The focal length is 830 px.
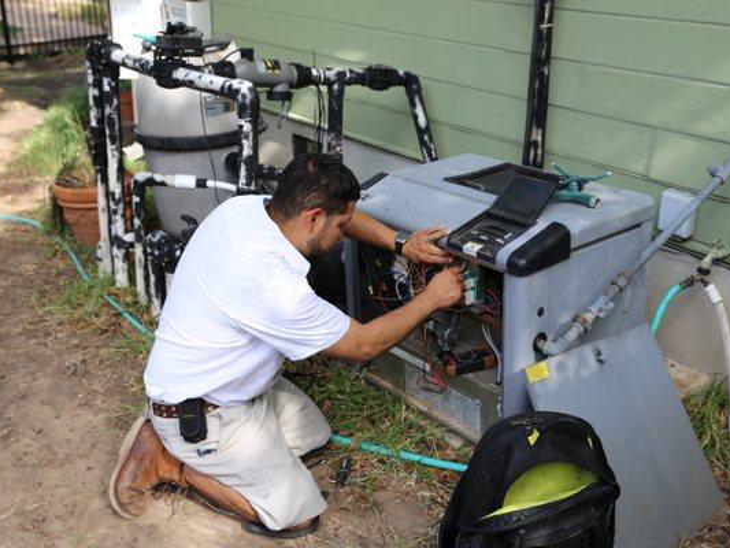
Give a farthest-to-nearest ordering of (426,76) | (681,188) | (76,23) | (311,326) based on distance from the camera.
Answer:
(76,23)
(426,76)
(681,188)
(311,326)

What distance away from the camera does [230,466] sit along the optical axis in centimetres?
304

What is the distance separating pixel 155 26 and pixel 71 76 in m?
6.29

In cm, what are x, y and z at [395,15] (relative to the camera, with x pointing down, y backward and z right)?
(-144, -462, 17)

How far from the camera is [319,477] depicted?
3314mm

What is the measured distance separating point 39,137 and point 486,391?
18.9 ft

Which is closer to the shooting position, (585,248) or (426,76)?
(585,248)

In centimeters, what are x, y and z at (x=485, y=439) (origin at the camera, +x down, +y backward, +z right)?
(51, -253, 37)

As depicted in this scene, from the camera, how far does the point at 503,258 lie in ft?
8.62

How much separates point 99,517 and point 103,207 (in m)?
2.14

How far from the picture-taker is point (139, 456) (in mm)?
3168

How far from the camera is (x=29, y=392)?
391 centimetres

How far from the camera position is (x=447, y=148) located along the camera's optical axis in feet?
14.8

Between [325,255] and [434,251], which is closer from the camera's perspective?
[434,251]

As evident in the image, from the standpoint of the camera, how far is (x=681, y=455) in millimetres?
2856

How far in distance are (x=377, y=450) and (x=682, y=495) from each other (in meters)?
1.17

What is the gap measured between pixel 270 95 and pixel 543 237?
1880mm

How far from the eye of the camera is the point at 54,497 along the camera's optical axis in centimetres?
321

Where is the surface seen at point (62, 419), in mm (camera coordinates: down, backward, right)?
(651, -3709, -1350)

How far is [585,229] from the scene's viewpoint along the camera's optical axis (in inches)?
109

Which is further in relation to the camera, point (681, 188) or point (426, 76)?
point (426, 76)

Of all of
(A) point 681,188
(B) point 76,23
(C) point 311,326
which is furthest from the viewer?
(B) point 76,23

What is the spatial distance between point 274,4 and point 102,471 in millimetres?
3513
